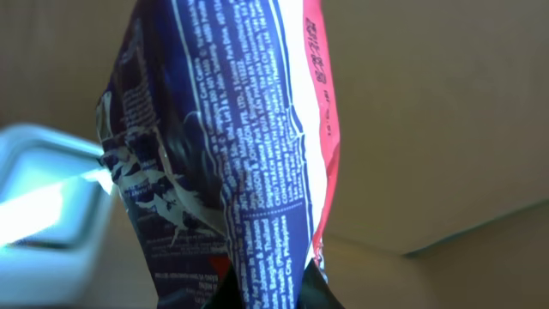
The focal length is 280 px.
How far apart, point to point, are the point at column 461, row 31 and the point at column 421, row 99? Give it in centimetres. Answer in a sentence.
A straight line from the point at column 461, row 31 to the point at column 421, row 99 would be 8.4 cm long.

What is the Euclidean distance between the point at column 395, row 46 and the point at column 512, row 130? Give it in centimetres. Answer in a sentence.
Between the point at column 395, row 46 and the point at column 512, row 130, the distance is 24.0 cm.

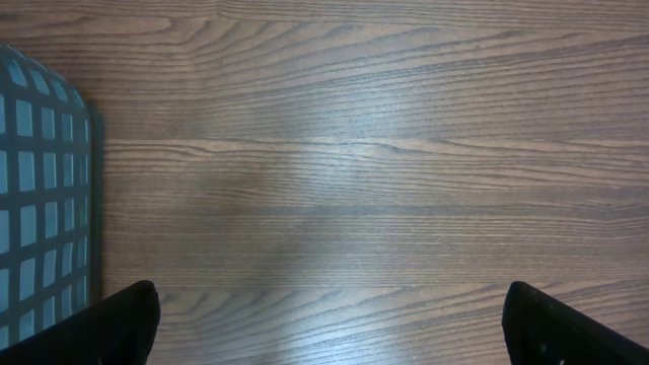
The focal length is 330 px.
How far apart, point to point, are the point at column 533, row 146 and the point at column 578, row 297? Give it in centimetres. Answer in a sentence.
A straight line from the point at column 533, row 146 to the point at column 578, row 297 would be 18.6 cm long.

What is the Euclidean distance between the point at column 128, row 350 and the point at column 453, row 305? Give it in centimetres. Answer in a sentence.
Between the point at column 128, row 350 and the point at column 453, row 305, the distance is 36.0 cm.

